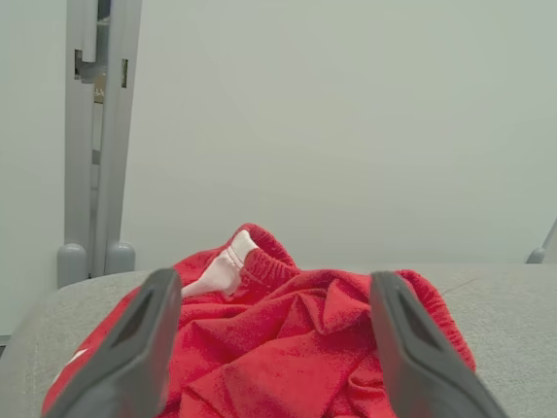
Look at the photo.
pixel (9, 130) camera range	59.7 centimeters
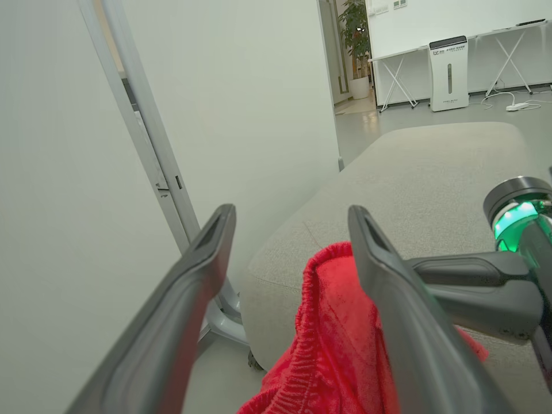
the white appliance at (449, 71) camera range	262.1 centimeters
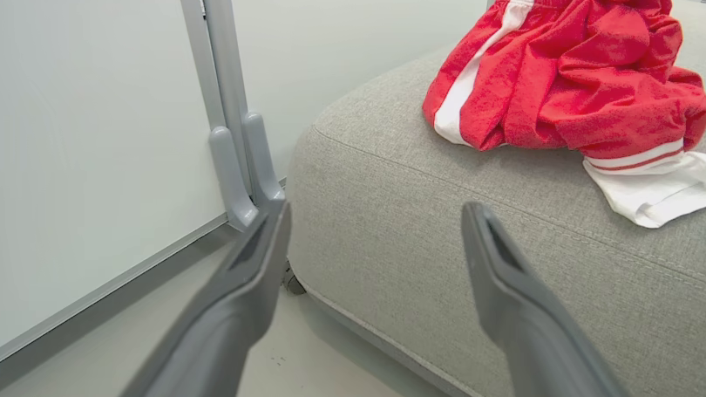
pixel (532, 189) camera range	35.8 centimeters
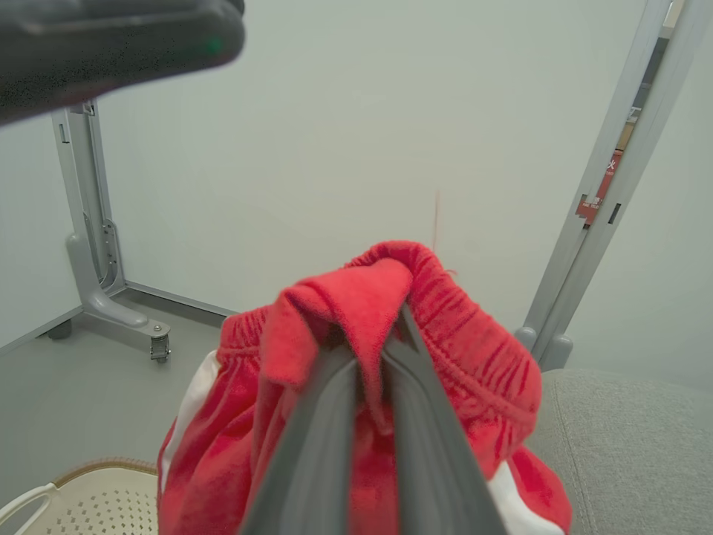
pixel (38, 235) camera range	68.3 centimeters
